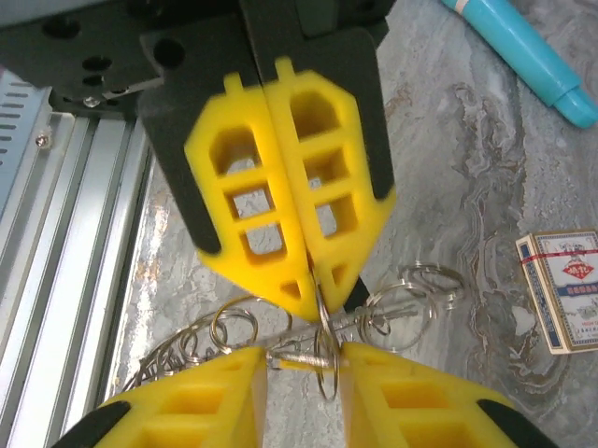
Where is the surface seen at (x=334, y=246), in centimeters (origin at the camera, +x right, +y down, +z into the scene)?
(0.9, 0.6, 9.4)

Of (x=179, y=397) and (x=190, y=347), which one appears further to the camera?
(x=190, y=347)

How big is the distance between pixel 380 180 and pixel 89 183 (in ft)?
0.88

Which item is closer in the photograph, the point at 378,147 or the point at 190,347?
the point at 378,147

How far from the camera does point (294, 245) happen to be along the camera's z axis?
0.09m

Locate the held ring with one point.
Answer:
(187, 345)

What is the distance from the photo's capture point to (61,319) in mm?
246

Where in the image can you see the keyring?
[324,375]

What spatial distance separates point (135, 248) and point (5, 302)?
0.293 feet

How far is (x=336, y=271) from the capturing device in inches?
3.90

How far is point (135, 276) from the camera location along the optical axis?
0.26 m

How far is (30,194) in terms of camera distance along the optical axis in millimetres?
274

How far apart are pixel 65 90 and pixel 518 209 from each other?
32.8cm

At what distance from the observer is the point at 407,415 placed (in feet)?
0.20

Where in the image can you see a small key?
(301, 357)

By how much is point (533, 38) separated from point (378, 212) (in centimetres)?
35.8

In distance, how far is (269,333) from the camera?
25.4 cm

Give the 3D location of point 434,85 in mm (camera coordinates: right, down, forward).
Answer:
(130, -134, 350)

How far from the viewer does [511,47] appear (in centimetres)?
34.6
